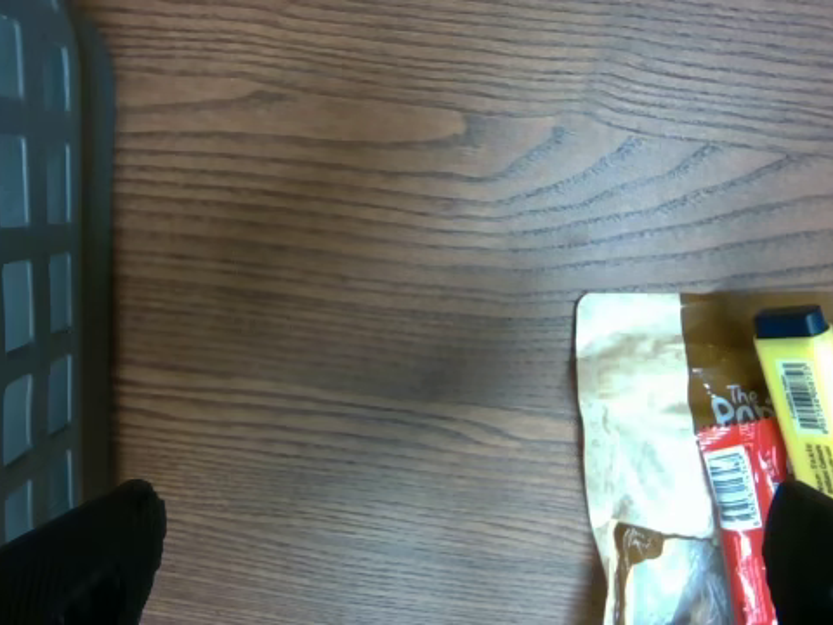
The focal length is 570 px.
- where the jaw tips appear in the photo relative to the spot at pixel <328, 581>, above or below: Above
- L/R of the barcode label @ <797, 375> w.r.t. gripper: Right
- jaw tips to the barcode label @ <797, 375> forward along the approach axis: 10.4 cm
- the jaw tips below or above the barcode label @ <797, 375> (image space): Below
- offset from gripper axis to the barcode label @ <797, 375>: Right by 12.7 cm; down by 3.9 cm
